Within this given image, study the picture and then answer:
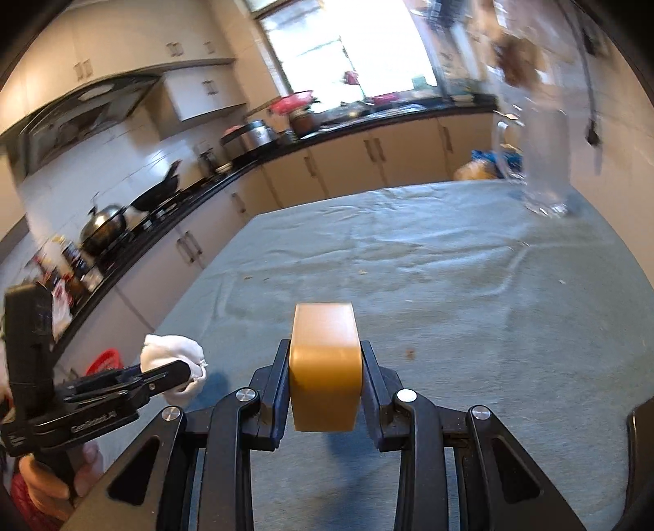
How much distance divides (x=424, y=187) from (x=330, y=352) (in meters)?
0.408

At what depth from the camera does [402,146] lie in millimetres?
1123

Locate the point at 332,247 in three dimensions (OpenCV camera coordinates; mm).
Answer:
(14, -49, 351)

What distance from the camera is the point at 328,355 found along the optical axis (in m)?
0.100

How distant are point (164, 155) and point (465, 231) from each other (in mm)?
1852

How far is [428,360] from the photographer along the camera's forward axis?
0.573 ft

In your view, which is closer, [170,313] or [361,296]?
[361,296]

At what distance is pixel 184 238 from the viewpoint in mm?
1006

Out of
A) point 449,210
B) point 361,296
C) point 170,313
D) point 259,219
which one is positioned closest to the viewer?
point 361,296

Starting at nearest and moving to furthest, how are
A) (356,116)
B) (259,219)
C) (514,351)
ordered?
(514,351) → (259,219) → (356,116)

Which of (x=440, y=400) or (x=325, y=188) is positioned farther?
(x=325, y=188)

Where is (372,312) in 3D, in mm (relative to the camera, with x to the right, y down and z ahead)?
(48, 29, 234)

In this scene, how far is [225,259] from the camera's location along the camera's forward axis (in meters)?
0.460

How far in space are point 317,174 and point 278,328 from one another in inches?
52.45

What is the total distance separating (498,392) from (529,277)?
0.129 meters

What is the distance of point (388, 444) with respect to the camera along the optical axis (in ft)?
0.204

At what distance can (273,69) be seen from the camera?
141.2 centimetres

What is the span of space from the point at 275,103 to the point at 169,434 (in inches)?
78.85

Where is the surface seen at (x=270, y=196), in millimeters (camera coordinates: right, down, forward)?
(-339, -561, 1556)

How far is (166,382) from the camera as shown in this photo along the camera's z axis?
15.2cm

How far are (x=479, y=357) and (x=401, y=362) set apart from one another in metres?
0.063

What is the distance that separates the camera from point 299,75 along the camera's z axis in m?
1.463

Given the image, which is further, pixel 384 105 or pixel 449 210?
pixel 384 105
